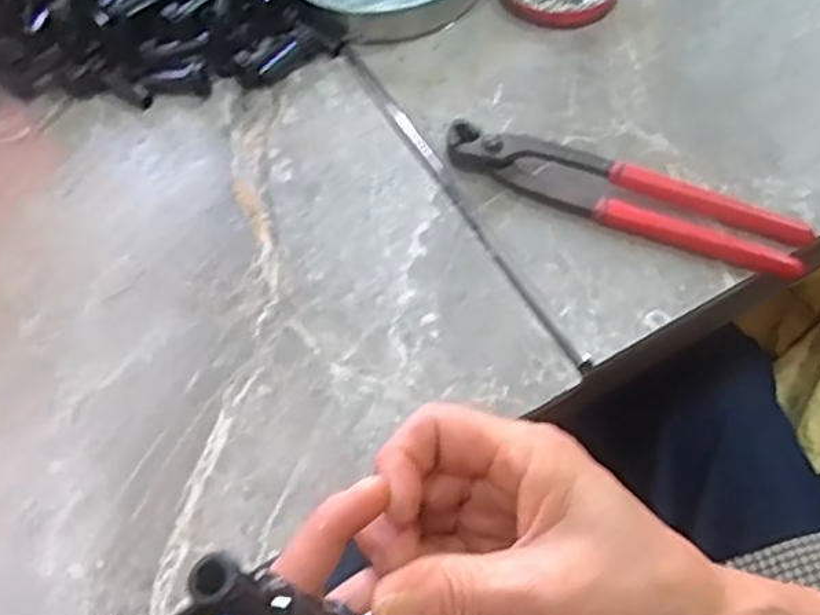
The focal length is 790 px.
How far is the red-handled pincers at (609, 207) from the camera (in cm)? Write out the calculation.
Endpoints: (446, 137), (797, 255)
True size ≈ 20.4 cm
Apparent size = sqrt((797 - 446)^2 + (255 - 137)^2) = 370 px
Distance from the camera = focal length * true size / apparent size = 790 * 20.4 / 370 = 43.6 cm
